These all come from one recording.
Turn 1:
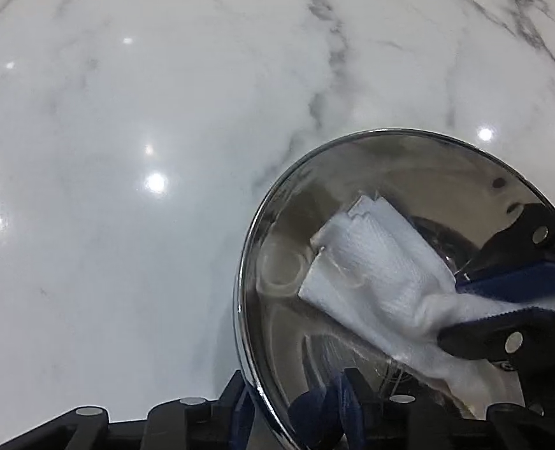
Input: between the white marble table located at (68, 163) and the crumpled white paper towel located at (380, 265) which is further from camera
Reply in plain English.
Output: Comparing how far the white marble table located at (68, 163) and the crumpled white paper towel located at (380, 265) are from the camera, the farther is the white marble table.
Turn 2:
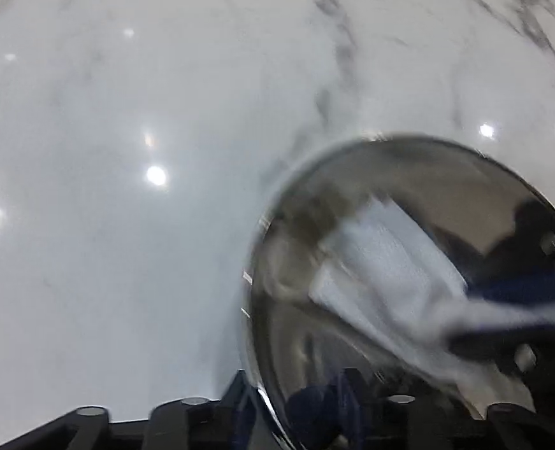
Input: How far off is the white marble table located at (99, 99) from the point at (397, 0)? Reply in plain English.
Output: As the crow flies, the point at (397, 0) to the white marble table located at (99, 99) is 21.9 centimeters.
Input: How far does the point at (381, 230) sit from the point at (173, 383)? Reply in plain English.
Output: Between the point at (173, 383) and the point at (381, 230), the distance is 9.3 centimeters.
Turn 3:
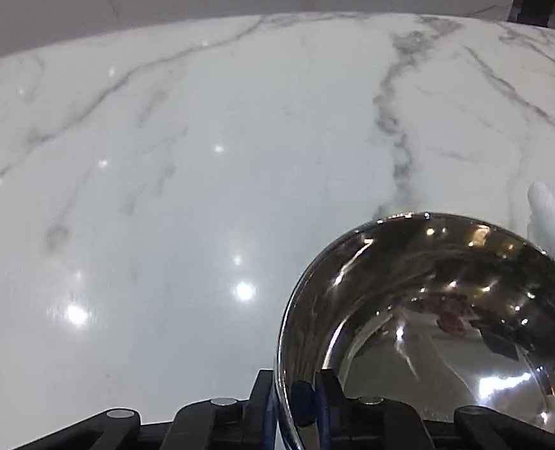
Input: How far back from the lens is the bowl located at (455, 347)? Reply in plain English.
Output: The camera is separated from the bowl located at (455, 347) by 18.3 centimeters.
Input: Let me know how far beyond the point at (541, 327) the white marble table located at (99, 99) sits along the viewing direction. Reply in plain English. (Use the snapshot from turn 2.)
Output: From the camera, the white marble table located at (99, 99) is more distant than the point at (541, 327) by 10.3 centimeters.
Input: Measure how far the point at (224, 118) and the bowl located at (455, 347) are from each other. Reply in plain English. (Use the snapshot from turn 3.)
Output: The straight-line distance between the point at (224, 118) and the bowl located at (455, 347) is 21.2 centimeters.
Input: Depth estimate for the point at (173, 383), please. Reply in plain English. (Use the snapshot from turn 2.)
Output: The point at (173, 383) sits 16.6 centimeters from the camera.
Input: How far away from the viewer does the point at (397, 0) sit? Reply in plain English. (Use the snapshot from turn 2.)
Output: The distance between the lens and the point at (397, 0) is 31.1 centimeters.
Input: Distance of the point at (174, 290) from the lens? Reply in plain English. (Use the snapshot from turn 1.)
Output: Seen from the camera, the point at (174, 290) lies at a depth of 18.4 centimeters.
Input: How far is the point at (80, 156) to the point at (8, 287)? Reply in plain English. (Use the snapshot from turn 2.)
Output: Measured in 3D, the distance from the point at (80, 156) to the point at (8, 287) is 6.8 centimeters.
